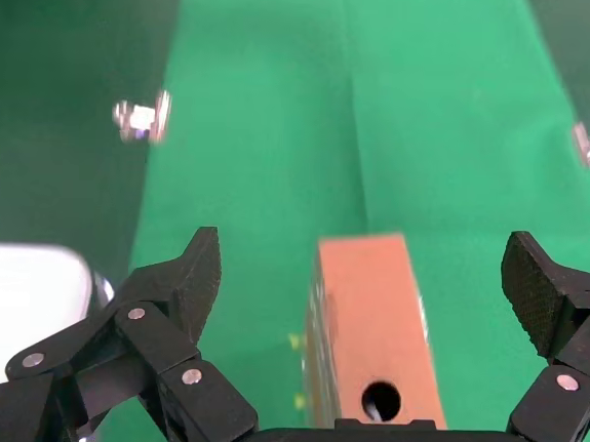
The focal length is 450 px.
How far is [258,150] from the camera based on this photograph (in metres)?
0.57

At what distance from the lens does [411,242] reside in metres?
0.51

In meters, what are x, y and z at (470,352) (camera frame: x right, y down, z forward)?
(0.182, 0.136, 0.449)

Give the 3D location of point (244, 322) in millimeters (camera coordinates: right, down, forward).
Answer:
(-51, 106, 475)

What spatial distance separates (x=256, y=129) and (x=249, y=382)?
1.012ft

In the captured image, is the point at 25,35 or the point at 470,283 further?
the point at 25,35

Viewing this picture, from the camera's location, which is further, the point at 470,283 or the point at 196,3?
the point at 196,3

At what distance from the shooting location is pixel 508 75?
62.0cm

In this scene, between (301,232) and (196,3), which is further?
(196,3)

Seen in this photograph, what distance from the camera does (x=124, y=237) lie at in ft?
1.73

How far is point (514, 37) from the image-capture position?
2.157 feet

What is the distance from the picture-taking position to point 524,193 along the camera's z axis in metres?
0.53

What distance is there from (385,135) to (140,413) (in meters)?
0.42

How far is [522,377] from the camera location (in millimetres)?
435

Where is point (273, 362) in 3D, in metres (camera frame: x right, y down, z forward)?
(-0.021, 0.143, 0.455)

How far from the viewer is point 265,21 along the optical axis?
67.8 cm

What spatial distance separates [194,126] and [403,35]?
340 millimetres

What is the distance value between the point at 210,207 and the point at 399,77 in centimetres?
32.1

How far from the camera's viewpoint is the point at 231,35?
664 mm

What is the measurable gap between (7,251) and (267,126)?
1.080 ft

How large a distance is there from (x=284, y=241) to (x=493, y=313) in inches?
9.51
